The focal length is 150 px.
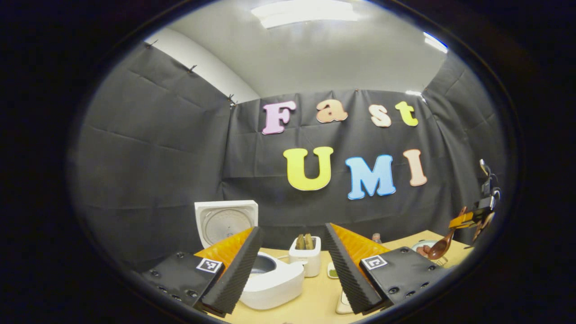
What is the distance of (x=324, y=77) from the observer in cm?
231.0

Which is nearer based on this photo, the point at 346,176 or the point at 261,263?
the point at 261,263

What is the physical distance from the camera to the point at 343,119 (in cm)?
99.1

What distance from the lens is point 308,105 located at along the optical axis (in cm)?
110.5

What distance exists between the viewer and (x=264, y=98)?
1.27m

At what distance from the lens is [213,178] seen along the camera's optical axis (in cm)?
105.3

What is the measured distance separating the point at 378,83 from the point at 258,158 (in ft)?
9.27

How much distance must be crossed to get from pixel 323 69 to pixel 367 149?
7.411 ft

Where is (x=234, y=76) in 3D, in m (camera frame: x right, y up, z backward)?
(-1.187, 2.153, -2.384)

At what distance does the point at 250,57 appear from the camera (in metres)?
2.00

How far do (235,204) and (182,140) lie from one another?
0.73 meters

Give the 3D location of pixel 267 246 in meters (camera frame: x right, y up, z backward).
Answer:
(-0.166, -0.691, -0.888)

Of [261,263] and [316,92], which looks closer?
[261,263]

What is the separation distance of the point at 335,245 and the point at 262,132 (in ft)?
3.80

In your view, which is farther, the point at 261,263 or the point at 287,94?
the point at 287,94

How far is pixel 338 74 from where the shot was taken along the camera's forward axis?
2.12 m

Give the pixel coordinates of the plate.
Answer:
[425, 242]

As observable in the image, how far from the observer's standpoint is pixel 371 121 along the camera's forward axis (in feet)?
3.05
